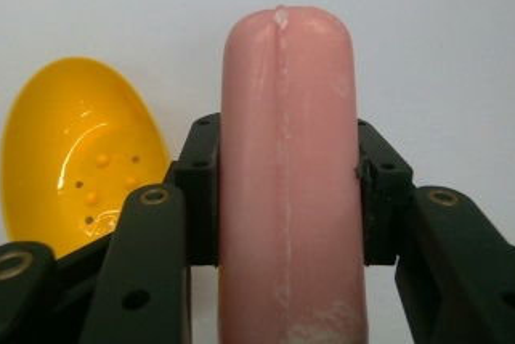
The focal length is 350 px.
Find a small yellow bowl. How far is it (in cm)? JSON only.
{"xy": [81, 155], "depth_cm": 18.6}
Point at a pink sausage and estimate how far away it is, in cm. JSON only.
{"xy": [289, 176], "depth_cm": 7.8}
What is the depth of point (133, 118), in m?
0.187
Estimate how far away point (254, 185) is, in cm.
7.9
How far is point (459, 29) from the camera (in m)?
0.257
